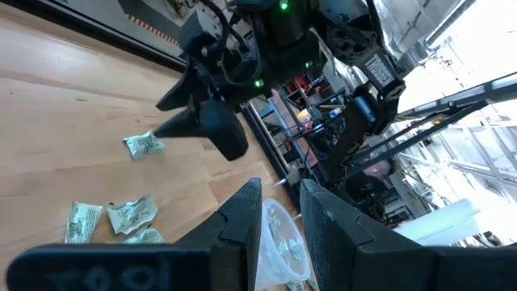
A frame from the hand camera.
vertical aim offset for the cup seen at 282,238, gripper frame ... down: 0.19 m
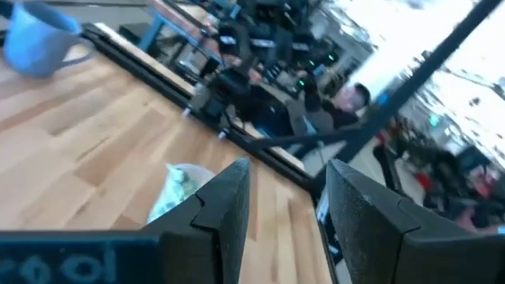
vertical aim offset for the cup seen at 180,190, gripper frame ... down: 0.15 m
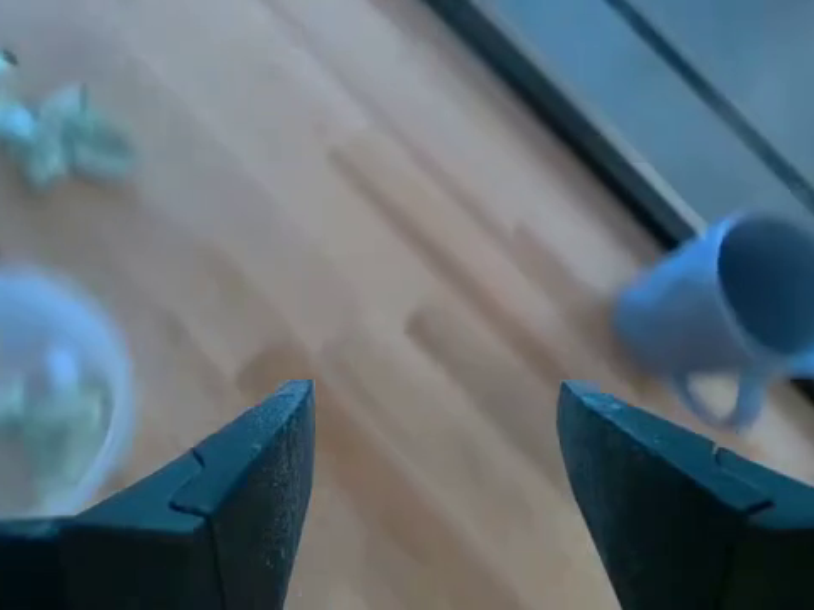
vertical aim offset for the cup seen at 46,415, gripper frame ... down: 0.09 m
